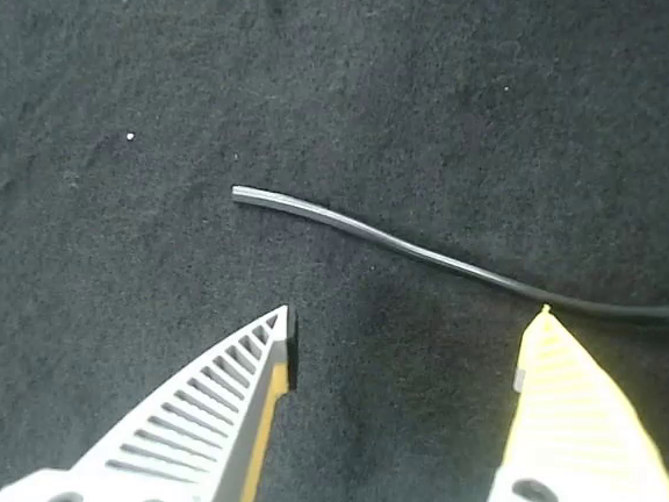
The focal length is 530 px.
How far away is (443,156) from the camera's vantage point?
146 millimetres

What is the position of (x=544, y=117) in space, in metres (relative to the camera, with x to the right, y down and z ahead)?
(0.055, -0.035, 0.141)

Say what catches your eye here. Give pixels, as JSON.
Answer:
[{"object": "thin black cable", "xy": [424, 257]}]

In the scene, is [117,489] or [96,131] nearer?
[117,489]

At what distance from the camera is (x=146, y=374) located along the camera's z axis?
16.2 cm

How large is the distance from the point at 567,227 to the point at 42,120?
169 mm

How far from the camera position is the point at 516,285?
14.0cm

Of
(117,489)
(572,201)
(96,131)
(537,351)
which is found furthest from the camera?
(96,131)

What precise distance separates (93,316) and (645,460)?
0.496 ft

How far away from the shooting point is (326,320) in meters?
0.151

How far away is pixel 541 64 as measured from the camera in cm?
14.2

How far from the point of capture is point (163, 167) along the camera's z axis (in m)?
0.166

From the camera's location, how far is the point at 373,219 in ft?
0.491

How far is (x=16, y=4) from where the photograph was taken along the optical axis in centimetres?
18.3

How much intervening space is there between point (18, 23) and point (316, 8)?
11.0cm

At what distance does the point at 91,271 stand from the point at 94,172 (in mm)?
32

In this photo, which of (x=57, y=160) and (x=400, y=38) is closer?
(x=400, y=38)

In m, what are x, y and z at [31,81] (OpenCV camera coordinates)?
(-0.105, -0.058, 0.179)
